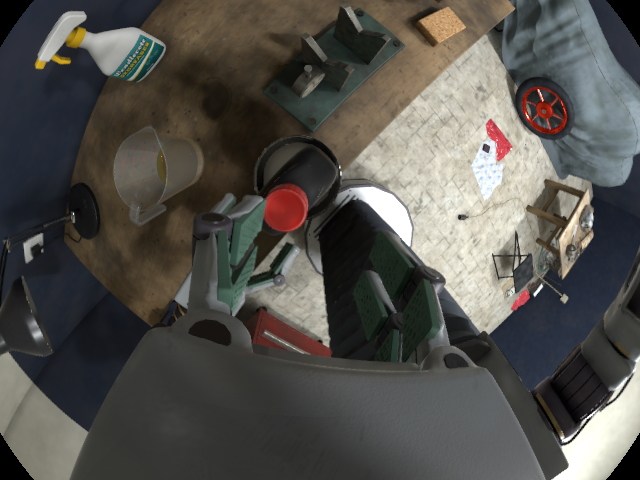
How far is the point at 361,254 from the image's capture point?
25.69 inches

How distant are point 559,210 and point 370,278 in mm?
2849

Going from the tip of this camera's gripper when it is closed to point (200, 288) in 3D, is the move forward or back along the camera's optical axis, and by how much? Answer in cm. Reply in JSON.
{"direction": "back", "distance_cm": 7.7}

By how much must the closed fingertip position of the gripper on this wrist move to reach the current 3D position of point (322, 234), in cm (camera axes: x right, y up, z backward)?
(1.5, 3.8, -91.6)

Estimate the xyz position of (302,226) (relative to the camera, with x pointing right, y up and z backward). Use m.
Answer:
(-0.107, 0.083, -1.378)

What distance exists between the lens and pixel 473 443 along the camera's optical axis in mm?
21

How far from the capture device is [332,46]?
0.957 ft

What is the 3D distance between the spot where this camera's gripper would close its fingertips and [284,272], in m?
0.170

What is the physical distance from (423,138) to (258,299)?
1.573 m

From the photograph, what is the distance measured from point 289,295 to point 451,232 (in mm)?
1265

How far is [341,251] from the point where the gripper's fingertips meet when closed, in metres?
0.640

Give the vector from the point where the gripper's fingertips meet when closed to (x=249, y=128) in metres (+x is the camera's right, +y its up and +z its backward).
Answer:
(-0.126, 0.217, -0.236)

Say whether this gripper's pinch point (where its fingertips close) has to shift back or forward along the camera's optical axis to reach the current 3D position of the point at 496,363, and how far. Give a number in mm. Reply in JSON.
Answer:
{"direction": "forward", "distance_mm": 109}

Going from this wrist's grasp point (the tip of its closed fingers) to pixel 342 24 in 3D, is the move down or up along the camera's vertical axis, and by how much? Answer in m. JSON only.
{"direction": "up", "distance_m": 0.338}

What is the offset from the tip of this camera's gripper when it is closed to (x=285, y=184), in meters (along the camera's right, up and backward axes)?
(-0.027, 0.061, -0.064)

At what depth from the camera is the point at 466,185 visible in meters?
1.304

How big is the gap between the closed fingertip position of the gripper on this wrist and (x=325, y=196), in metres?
0.298

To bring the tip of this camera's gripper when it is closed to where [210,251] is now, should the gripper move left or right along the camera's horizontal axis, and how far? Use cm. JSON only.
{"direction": "left", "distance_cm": 2.9}

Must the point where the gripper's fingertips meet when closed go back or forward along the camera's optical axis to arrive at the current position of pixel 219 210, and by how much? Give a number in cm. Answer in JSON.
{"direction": "forward", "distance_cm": 12.5}

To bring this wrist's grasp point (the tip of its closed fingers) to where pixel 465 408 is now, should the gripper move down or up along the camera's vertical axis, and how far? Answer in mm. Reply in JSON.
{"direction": "down", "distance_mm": 20}
